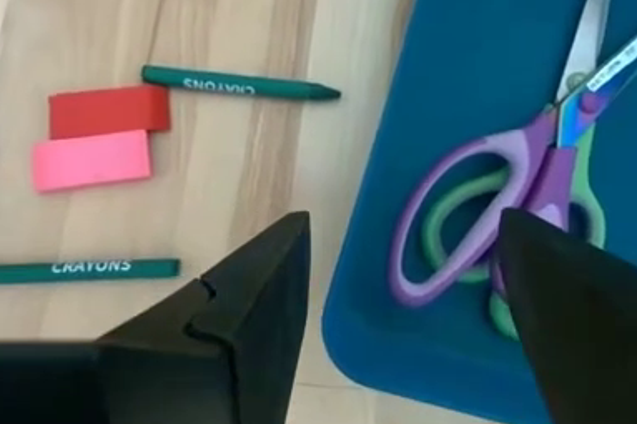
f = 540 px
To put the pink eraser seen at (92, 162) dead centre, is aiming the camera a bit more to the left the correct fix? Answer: Yes
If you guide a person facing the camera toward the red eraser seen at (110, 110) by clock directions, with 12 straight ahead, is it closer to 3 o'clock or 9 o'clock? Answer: 3 o'clock
